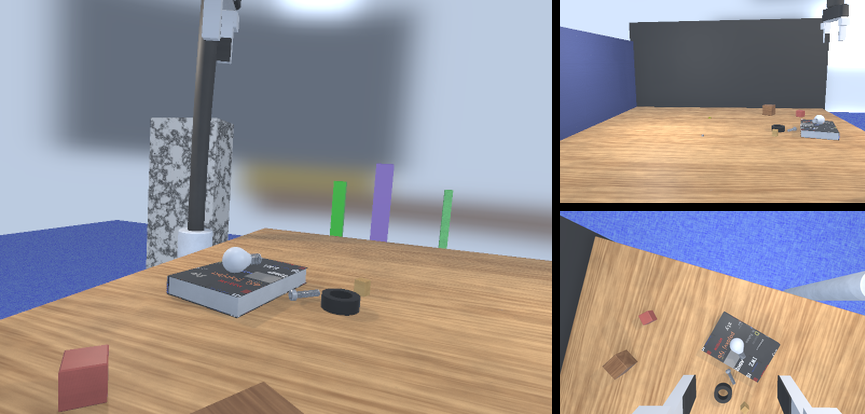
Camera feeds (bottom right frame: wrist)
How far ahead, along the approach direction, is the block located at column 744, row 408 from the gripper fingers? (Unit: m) About 0.32 m, forward only.
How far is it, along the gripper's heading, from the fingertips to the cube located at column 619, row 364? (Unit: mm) It's 294 mm.
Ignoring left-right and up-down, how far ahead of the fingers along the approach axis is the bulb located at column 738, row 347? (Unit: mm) Estimated 280 mm.
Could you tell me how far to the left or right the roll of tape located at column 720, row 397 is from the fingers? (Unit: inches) Around 2 in to the left.
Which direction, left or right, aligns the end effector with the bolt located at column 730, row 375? left
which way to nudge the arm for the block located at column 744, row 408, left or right I'd say right.
